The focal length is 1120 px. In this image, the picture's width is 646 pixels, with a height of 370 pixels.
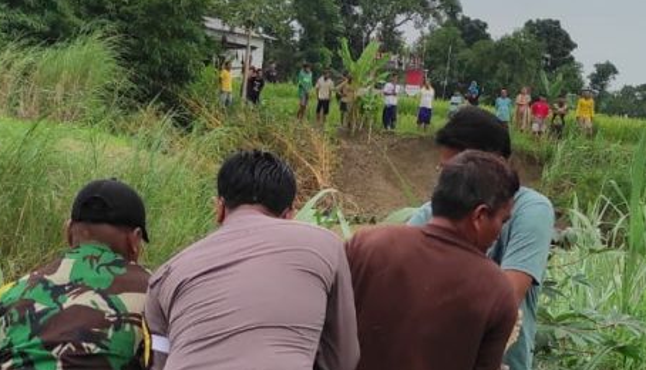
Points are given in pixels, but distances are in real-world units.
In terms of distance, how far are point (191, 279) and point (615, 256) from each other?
334cm

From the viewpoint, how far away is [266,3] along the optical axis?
27.4 metres

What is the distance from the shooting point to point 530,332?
3.27m

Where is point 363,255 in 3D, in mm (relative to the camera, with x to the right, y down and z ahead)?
(103, 178, 2827)

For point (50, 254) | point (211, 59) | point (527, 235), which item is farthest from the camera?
point (211, 59)

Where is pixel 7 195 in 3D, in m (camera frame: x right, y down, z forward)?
(-2.01, 0.07, 7.27)

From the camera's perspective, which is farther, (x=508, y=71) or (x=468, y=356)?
(x=508, y=71)

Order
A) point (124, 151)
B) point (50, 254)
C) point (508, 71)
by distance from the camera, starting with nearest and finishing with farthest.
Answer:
point (50, 254) < point (124, 151) < point (508, 71)

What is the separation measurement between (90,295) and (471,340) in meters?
0.96

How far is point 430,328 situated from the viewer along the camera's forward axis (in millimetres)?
2682

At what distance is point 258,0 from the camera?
25.7 m

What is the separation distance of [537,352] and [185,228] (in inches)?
159

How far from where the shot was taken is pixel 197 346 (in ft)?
8.28

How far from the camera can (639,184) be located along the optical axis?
428cm

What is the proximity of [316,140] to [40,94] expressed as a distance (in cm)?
711

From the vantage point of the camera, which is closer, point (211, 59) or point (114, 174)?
point (114, 174)

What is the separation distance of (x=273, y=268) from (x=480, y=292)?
0.51m

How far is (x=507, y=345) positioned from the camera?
2.87m

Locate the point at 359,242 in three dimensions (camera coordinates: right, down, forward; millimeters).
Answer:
(93, 147, 2848)

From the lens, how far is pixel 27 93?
36.1 ft

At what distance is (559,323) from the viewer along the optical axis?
3.77 metres

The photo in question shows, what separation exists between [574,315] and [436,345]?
1.32m

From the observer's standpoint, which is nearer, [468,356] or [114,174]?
[468,356]
